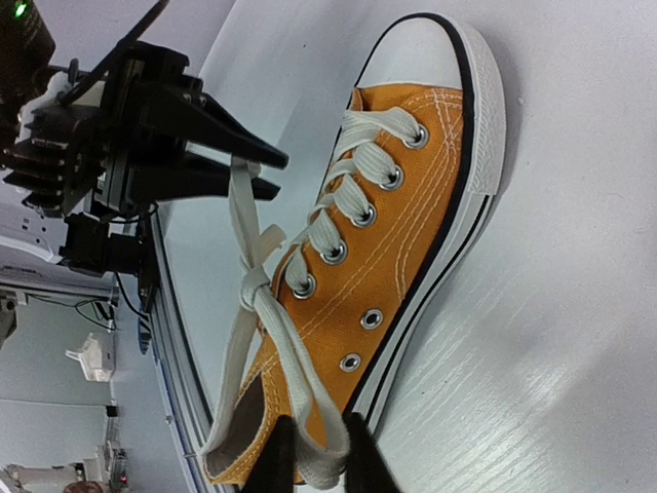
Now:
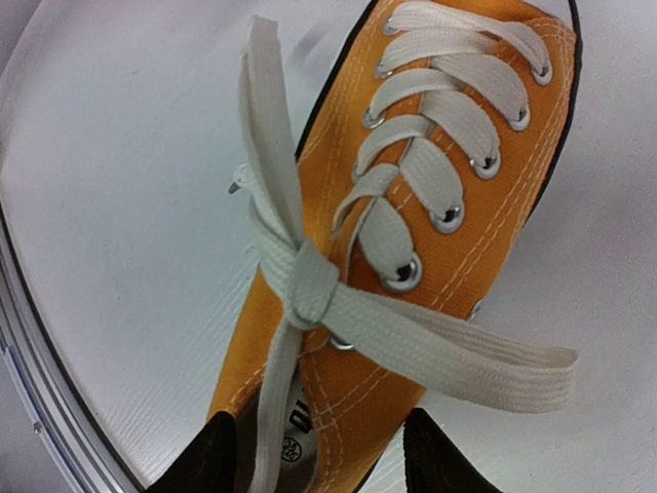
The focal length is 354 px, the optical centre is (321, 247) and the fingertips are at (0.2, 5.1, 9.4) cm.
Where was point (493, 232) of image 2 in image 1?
[373, 262]
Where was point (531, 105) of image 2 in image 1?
[403, 168]
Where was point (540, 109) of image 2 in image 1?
[415, 168]
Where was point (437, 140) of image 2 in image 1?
[331, 208]
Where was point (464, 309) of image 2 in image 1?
[353, 314]
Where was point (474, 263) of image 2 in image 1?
[357, 284]
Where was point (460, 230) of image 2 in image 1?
[344, 262]
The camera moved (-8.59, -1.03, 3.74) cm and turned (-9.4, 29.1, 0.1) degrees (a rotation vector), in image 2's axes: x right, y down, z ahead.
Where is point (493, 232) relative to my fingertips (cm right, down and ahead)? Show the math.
In image 1: (373, 262)
Lens distortion: significant, but it mostly cancels in the depth
Corrected for the turn = (373, 262) rotated by (9.4, -29.1, -0.1) degrees = (186, 202)
Disparity in x = 186 - 493 = -307 px
Pixels from centre = 186 - 321 = -135 px
Depth = (focal length · move right - pixels from centre · move ahead) / disparity = (354 · (-8.59) - (-135) · 3.74) / (-307) = (-3040.86 - (-504.9)) / (-307) = -2535.96 / (-307) = 8.3 cm
Right of the camera ≈ 4.4 cm
Down from the camera ≈ -0.4 cm
Offset = (right, down, depth) - fingertips = (4.4, -0.4, 8.3) - (0.2, 5.1, 9.4) = (4.2, -5.5, -1.1) cm
Between the fingers? no
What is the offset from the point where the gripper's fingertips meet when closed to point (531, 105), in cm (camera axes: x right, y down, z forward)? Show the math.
In image 1: (403, 168)
Lens distortion: too large to triangulate
Depth by eye ≈ 7.5 cm
Right of the camera ≈ 5.4 cm
Down from the camera ≈ -3.6 cm
Offset = (right, down, depth) - fingertips = (5.4, -3.6, 7.5) - (0.2, 5.1, 9.4) = (5.2, -8.7, -1.9) cm
Between the fingers? no
